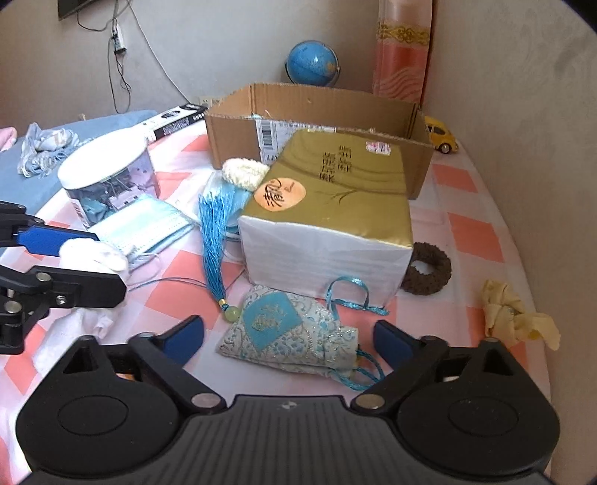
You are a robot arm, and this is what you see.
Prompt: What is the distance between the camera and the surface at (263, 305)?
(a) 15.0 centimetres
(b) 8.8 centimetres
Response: (a)

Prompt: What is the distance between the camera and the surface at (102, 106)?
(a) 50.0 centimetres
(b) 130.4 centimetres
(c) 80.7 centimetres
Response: (b)

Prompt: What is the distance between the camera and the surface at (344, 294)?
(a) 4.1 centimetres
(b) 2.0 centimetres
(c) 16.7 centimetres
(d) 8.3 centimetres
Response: (c)

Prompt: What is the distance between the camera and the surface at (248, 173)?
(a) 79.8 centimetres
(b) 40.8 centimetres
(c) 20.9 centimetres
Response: (c)

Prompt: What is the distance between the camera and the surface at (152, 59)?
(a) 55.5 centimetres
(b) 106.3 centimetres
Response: (b)

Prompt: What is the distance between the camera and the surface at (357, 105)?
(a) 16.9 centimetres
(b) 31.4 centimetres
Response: (b)

